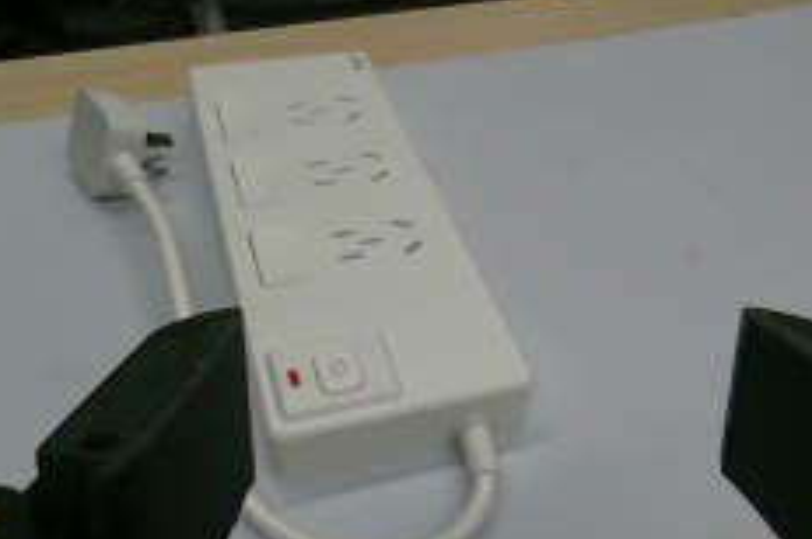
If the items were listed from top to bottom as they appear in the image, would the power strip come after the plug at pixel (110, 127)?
yes
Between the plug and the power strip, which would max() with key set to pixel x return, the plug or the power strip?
the power strip
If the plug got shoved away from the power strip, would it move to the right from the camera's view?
no
